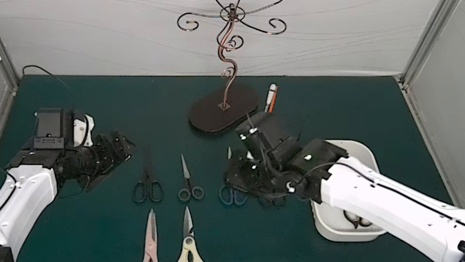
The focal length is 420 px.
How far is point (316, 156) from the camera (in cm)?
59.3
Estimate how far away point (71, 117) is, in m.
0.73
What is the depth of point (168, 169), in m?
1.04
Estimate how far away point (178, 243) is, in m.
0.91
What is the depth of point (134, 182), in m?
1.00
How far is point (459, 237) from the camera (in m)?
0.46
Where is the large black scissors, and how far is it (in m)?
(149, 188), 0.997 m
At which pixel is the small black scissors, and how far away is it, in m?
(198, 192), 0.994 m
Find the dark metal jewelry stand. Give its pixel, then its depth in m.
(224, 109), 1.147 m
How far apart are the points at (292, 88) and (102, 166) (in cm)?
65.3
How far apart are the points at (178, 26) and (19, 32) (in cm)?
50.6
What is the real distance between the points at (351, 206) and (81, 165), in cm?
46.0
